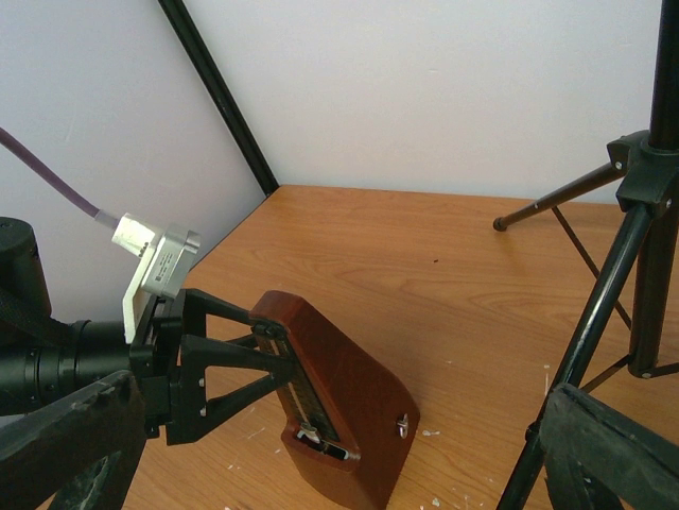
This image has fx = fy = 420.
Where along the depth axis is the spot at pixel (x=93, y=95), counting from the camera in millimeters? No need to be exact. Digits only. 679
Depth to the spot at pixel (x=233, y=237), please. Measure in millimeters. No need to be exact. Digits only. 808
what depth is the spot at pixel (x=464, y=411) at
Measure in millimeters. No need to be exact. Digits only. 388
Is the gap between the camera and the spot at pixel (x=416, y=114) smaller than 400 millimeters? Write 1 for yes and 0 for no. 0
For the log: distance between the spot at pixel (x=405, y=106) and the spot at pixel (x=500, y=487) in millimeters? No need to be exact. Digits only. 485
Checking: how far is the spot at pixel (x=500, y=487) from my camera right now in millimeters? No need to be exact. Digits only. 330
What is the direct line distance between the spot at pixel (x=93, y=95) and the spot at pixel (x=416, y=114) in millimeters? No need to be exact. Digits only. 526
